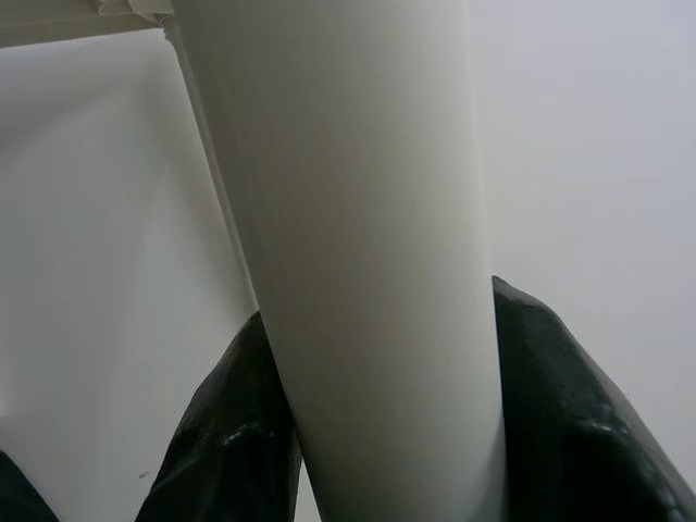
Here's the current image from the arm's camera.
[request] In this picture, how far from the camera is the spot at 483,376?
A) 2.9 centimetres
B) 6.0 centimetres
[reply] B
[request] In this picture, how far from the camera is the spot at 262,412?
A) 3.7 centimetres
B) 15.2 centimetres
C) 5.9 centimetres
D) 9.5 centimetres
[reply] C
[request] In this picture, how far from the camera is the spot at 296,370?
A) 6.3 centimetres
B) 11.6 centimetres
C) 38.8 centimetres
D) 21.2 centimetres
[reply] A
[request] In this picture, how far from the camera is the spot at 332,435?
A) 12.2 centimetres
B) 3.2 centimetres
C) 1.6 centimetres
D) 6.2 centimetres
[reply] D
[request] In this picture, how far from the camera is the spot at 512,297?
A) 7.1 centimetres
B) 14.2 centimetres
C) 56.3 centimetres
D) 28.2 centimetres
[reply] A
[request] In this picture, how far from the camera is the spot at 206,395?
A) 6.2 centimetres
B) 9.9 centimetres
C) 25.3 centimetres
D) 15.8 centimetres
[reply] A
